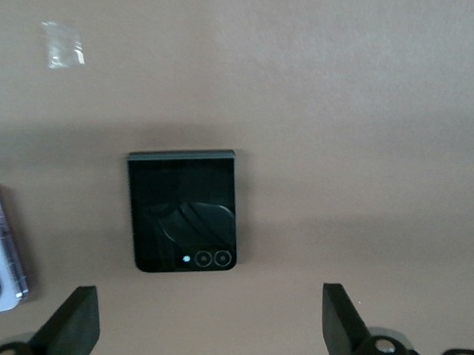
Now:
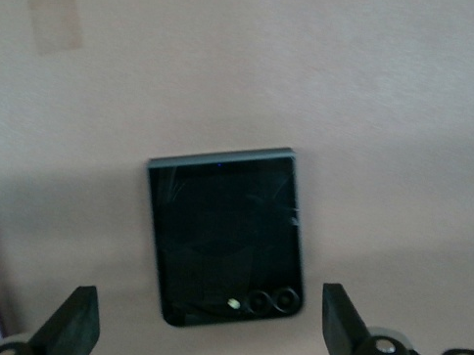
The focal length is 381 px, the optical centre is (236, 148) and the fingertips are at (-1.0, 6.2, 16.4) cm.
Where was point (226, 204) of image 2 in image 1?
[184, 189]
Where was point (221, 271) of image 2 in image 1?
[179, 236]
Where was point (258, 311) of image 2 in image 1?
[203, 265]
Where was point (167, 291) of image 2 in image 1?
[139, 248]
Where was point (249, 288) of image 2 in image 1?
[198, 248]
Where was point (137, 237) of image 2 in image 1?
[119, 208]
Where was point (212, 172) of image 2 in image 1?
[175, 166]
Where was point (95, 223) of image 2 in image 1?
[88, 196]
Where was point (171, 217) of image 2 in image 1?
[144, 196]
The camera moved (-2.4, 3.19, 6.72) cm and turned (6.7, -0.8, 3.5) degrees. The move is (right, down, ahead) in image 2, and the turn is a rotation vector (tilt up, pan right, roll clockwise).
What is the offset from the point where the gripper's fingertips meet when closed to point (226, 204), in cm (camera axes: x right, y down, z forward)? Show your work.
In image 1: (184, 189)
Lens distortion: small
Corrected for the turn = (184, 189) rotated by (-6.7, 0.8, -3.5) degrees = (192, 238)
Disparity in x = 192 - 226 = -34 px
Pixels from centre = 192 - 236 = -44 px
Depth = (focal length * move right - pixels from centre * move ahead) / disparity = (381 * (-2.4) - (-44) * 6.72) / (-34) = (-914.4 - (-295.68)) / (-34) = -618.72 / (-34) = 18.2 cm
Right of the camera = (x - centre x) * depth / focal length = (226 - 236) * 18.2 / 381 = -0.5 cm
Down from the camera = (y - centre y) * depth / focal length = (204 - 148) * 18.2 / 381 = 2.7 cm
From the fingertips = (right, down, depth) - fingertips = (-0.5, 2.7, 18.2) - (-1.0, 6.2, 16.4) = (0.5, -3.5, 1.8) cm
Between the fingers? no
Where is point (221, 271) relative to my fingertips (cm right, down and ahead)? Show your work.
In image 1: (179, 236)
Lens distortion: small
Corrected for the turn = (179, 236) rotated by (-6.7, 0.8, -3.5) degrees = (190, 288)
Disparity in x = 190 - 221 = -31 px
Pixels from centre = 190 - 236 = -46 px
Depth = (focal length * move right - pixels from centre * move ahead) / disparity = (381 * (-2.4) - (-46) * 6.72) / (-31) = (-914.4 - (-309.12)) / (-31) = -605.28 / (-31) = 19.5 cm
Right of the camera = (x - centre x) * depth / focal length = (221 - 236) * 19.5 / 381 = -0.8 cm
Down from the camera = (y - centre y) * depth / focal length = (271 - 148) * 19.5 / 381 = 6.3 cm
From the fingertips = (right, down, depth) - fingertips = (-0.8, 6.3, 19.5) - (-1.0, 6.2, 16.4) = (0.2, 0.1, 3.1) cm
Between the fingers? no
